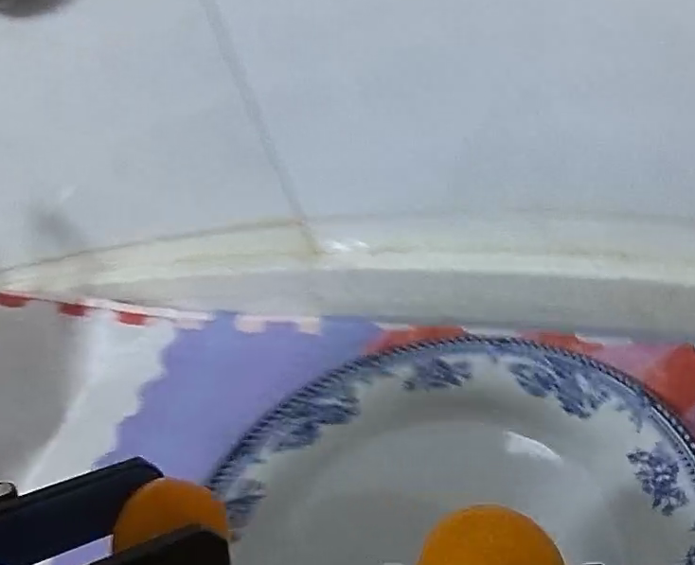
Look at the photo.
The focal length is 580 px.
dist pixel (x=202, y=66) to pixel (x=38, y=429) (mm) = 266
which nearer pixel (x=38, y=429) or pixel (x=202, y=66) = pixel (x=202, y=66)
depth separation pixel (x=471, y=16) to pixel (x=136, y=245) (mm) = 190
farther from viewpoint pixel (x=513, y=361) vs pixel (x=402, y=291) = pixel (x=402, y=291)
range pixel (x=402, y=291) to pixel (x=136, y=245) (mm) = 202
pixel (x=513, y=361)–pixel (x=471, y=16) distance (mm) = 143
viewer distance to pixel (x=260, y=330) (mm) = 331
